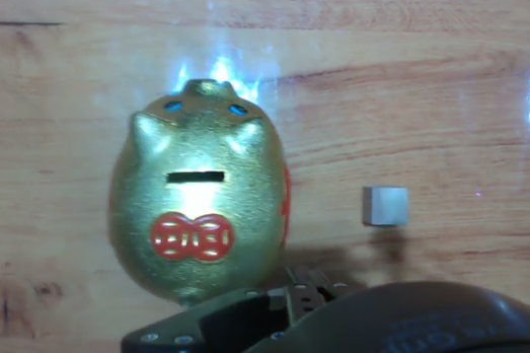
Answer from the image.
<question>Width of the cube please. I need it in mm.</question>
<answer>36 mm</answer>
<question>I need to know which of the pig and the cube is farther from the camera.</question>
<answer>the cube</answer>
<question>Give me the direct distance from the pig at (198,207) to the cube at (385,207). I need it in mm.</question>
<answer>171 mm</answer>
